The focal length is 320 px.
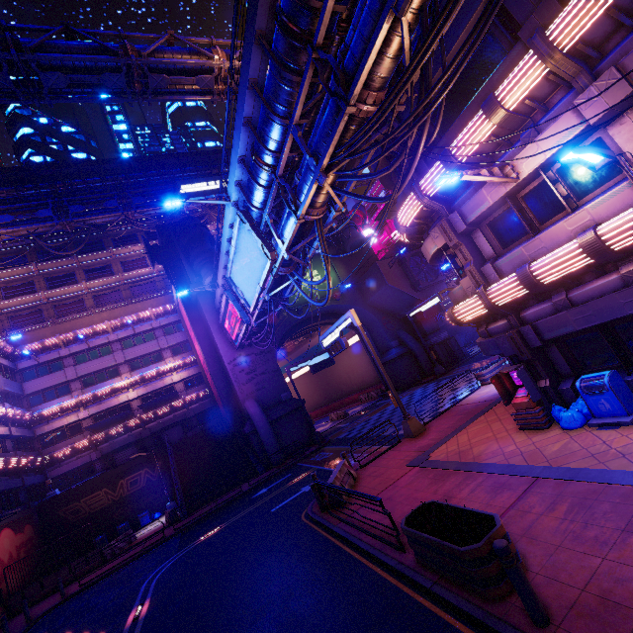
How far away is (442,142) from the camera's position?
11234mm

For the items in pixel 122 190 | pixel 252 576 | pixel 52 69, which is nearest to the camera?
pixel 252 576

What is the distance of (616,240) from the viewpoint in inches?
304

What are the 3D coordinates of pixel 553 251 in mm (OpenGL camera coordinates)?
(6806, 1861, -9094)

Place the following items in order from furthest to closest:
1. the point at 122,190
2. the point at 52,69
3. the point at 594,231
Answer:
the point at 122,190 → the point at 52,69 → the point at 594,231

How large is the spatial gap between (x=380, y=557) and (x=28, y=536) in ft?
108

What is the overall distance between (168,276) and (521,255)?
33.2 m

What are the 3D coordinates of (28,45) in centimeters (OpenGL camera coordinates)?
(-1337, 1254, -1467)

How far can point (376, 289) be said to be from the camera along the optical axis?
1384 inches

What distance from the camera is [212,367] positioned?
104 feet

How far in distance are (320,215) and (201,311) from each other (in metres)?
22.1

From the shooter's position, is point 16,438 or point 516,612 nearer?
point 516,612

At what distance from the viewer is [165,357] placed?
4066cm

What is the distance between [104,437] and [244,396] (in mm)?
18805

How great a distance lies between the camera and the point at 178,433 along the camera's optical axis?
3819cm

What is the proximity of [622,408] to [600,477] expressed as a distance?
271 centimetres

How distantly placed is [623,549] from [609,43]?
1058cm

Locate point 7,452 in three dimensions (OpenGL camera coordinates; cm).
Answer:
(-2780, -1223, -2847)

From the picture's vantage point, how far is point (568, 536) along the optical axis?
5578mm

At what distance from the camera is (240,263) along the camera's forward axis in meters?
18.7

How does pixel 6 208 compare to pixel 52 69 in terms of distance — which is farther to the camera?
pixel 6 208

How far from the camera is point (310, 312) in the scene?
3466 cm

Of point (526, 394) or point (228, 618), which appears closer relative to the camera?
point (228, 618)
